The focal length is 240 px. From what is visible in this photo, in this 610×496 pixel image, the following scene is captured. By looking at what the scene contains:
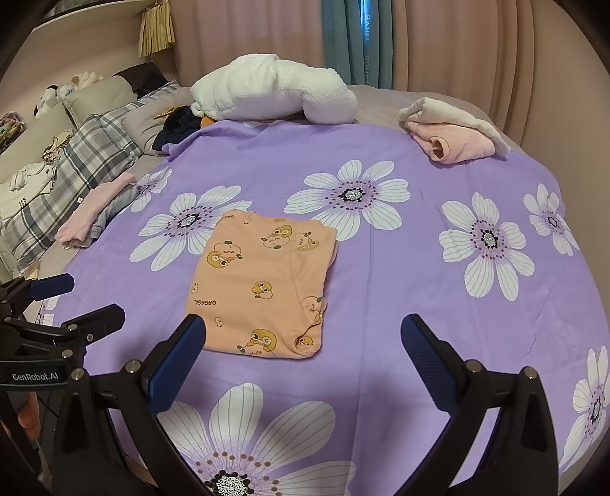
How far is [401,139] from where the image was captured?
1.714 ft

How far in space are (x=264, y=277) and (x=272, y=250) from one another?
0.168 ft

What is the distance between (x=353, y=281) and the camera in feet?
1.019

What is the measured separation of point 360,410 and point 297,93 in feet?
2.011

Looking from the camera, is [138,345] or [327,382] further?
[138,345]

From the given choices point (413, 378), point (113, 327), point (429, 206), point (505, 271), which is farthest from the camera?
point (429, 206)

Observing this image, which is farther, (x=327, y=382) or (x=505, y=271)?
(x=505, y=271)

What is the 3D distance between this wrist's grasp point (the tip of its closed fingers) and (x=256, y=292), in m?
0.151

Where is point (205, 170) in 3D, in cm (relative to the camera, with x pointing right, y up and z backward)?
(-26.2, 20.7, -55.0)

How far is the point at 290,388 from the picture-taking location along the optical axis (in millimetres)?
217

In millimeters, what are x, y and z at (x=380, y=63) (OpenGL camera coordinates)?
(396, 979, -899)

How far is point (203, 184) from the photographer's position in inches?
20.57

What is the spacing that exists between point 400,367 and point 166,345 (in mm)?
237

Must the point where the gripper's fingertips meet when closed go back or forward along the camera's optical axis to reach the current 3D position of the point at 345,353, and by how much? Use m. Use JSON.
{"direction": "forward", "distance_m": 0.113}

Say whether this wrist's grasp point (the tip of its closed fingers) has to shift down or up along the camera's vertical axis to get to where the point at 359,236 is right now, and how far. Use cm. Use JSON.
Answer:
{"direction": "up", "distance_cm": 5.8}

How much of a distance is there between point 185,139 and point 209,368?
25.43 inches

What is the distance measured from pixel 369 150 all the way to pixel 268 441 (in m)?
0.589

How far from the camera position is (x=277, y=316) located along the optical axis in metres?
0.247

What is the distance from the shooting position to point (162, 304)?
296mm

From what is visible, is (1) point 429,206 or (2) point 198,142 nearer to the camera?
(1) point 429,206

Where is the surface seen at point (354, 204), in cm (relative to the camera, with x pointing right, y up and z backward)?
(9.2, 8.5, -42.9)

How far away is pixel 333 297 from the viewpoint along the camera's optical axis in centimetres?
29.5

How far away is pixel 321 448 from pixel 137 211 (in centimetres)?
61.9

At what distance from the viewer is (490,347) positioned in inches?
8.44

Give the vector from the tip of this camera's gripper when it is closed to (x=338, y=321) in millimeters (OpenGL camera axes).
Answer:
(38, -49, -142)

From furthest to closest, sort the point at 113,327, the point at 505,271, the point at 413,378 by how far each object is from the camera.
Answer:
the point at 505,271
the point at 413,378
the point at 113,327

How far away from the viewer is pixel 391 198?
1.426 ft
